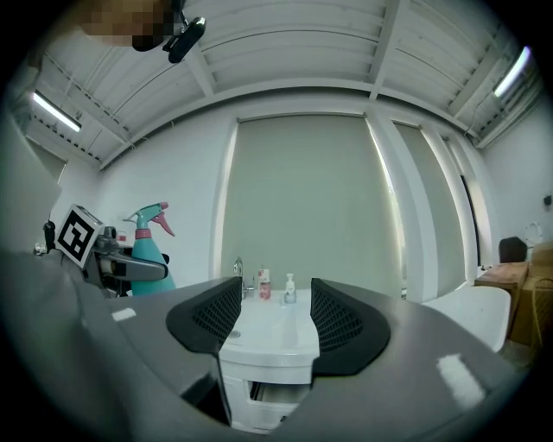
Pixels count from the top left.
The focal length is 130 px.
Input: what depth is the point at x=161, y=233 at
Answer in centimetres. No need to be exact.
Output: 94 cm from the camera.
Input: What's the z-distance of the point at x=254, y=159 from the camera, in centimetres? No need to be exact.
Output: About 118 cm.
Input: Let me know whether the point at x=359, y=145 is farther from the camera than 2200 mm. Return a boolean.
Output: false
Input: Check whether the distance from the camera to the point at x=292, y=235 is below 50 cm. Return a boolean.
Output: false
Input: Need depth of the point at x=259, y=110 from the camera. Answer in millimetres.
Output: That's 1251 mm.
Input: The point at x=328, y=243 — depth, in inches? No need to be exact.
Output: Depth: 36 in.
